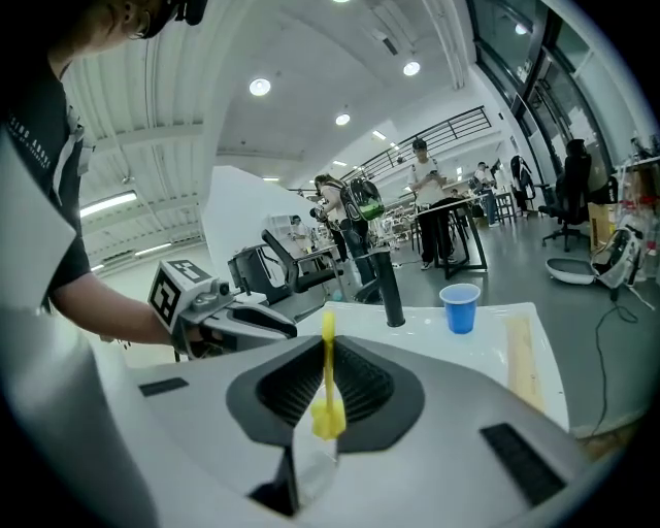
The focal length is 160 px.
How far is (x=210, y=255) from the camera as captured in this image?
258.8cm

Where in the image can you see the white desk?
[443, 345]

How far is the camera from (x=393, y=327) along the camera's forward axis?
33.9cm

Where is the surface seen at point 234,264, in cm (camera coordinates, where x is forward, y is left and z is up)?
(269.8, 182.0, -7.7)

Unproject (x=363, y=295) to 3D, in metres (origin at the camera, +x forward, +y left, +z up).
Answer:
(0.295, -0.065, -0.068)

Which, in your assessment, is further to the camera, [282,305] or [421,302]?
[282,305]

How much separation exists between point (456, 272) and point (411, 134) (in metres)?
6.054

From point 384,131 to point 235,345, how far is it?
25.228 ft

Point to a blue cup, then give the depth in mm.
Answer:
(459, 307), 212 mm

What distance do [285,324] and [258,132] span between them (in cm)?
729.0

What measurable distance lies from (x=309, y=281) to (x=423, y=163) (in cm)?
211.3

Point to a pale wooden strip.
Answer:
(521,361)

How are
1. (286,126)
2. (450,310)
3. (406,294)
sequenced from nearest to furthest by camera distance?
(450,310) < (406,294) < (286,126)

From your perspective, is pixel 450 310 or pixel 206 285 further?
pixel 450 310

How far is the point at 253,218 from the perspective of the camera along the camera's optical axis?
3.590 metres

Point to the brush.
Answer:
[328, 410]

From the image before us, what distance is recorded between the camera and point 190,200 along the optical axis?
250.7 cm

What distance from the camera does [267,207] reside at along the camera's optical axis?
3980 mm

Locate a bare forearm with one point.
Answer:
(103, 309)

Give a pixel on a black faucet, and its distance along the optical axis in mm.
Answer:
(390,291), 329 mm

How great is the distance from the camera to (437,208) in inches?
49.05

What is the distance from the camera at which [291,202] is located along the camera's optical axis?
15.219 feet

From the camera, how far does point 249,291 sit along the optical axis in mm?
1348
